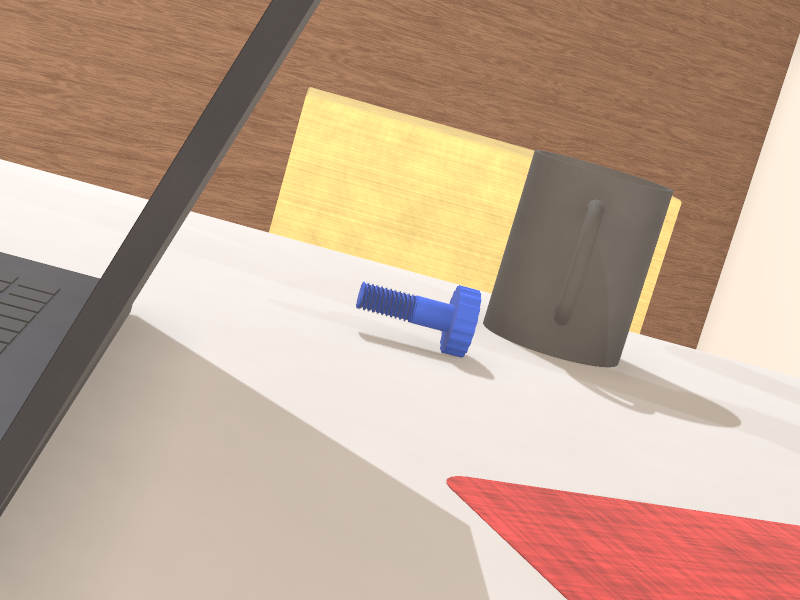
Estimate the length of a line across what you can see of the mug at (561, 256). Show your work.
Real size ≈ 8.7 cm
Edges: (508, 240), (644, 281)
Size in the image = √((644 − 508)² + (281 − 240)²) = 142 px
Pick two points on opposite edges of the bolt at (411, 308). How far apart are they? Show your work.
Real size ≈ 6.5 cm
Edges: (358, 294), (475, 325)
Size in the image = √((475 − 358)² + (325 − 294)²) = 121 px
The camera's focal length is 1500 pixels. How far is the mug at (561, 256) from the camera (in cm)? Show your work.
Depth = focal length × real size / size in the image = 1500 × 8.7 / 142 = 91.9 cm
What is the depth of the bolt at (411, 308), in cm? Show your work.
Depth = focal length × real size / size in the image = 1500 × 6.5 / 121 = 80.6 cm
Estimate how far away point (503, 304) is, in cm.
92.2
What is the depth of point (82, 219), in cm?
90.9
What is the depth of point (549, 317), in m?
0.903
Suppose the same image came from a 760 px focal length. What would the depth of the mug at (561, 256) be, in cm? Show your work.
Depth = focal length × real size / size in the image = 760 × 8.7 / 142 = 46.6 cm
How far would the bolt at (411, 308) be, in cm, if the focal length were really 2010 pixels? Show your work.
Depth = focal length × real size / size in the image = 2010 × 6.5 / 121 = 108.0 cm
